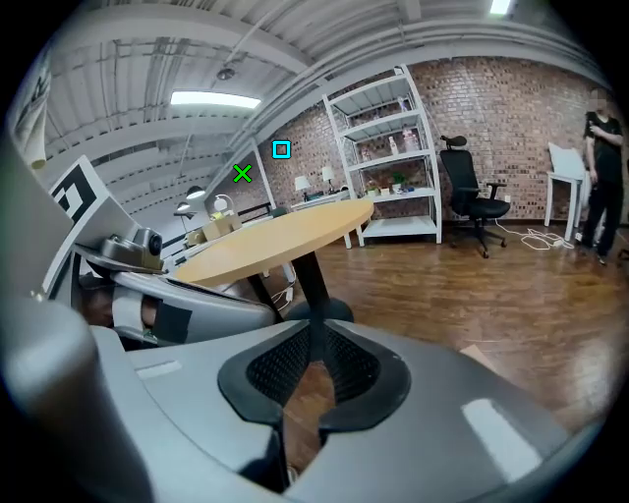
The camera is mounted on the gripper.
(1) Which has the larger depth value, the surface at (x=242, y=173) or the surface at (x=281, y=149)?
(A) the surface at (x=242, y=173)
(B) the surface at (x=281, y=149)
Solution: (A) the surface at (x=242, y=173)
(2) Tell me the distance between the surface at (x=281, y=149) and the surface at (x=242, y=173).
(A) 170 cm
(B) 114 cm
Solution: (A) 170 cm
